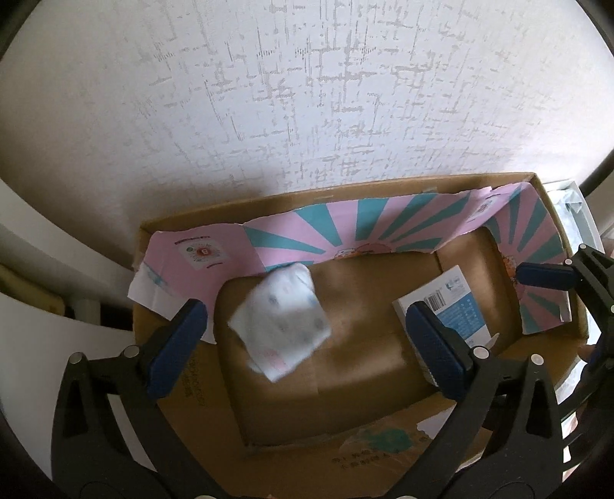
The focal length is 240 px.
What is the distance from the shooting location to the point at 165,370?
2.51 inches

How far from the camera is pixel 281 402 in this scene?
0.580 ft

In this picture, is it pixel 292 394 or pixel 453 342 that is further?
pixel 292 394

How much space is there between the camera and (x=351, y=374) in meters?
0.185

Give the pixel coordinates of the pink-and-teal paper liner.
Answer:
(345, 230)

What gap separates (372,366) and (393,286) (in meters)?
0.079

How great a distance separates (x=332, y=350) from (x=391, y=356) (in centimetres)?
5.6

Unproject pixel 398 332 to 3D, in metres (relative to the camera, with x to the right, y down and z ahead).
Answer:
(0.084, 0.080, 0.198)

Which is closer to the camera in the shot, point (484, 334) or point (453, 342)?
point (453, 342)

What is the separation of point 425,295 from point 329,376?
0.112 meters

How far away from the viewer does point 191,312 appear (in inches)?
3.54

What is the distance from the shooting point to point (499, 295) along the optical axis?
0.653 ft

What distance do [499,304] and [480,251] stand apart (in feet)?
0.219

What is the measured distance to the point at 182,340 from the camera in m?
0.079

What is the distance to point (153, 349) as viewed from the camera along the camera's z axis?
6.4 cm

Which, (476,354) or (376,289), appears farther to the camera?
(376,289)

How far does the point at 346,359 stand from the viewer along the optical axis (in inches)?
7.51

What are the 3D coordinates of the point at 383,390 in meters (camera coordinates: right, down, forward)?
(0.069, 0.131, 0.178)
